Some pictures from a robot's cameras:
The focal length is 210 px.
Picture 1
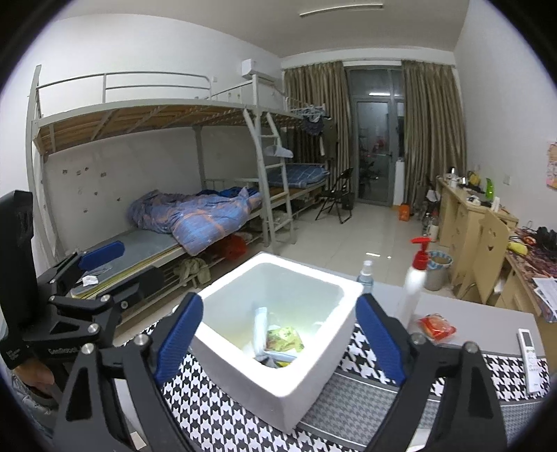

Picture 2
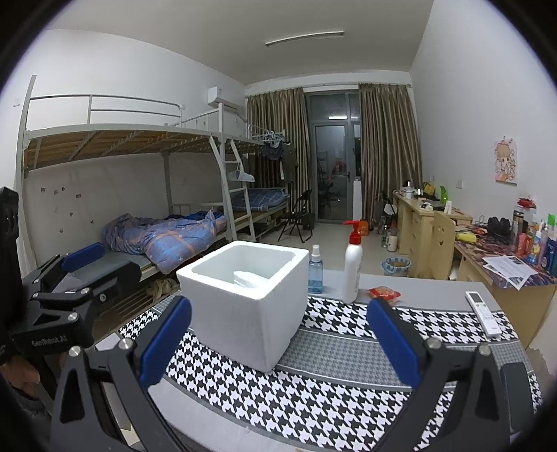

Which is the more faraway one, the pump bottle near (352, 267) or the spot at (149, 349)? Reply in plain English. The pump bottle near (352, 267) is the farther one.
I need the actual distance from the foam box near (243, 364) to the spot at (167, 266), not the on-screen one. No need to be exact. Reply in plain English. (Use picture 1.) I'd say 6 feet.
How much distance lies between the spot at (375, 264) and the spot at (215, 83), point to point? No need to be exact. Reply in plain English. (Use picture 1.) The distance is about 10 feet.
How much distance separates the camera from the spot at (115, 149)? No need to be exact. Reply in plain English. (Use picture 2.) 5 feet, roughly.
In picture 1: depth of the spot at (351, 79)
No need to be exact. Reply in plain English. I'd estimate 10 feet.
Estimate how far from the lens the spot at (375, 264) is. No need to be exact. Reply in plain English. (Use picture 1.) The camera is 6 feet from the spot at (375, 264).
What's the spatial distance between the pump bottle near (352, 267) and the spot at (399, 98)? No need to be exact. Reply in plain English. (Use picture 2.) That's roughly 13 feet.
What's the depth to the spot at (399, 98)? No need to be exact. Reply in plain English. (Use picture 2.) Roughly 9 feet from the viewpoint.
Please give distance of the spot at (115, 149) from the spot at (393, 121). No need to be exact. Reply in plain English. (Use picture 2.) That's roughly 13 feet.
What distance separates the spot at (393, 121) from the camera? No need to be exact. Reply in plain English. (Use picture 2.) Depth: 10 feet.
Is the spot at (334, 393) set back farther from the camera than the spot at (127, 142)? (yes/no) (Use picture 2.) No
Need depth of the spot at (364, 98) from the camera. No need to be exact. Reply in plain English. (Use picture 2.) Roughly 10 feet from the viewpoint.
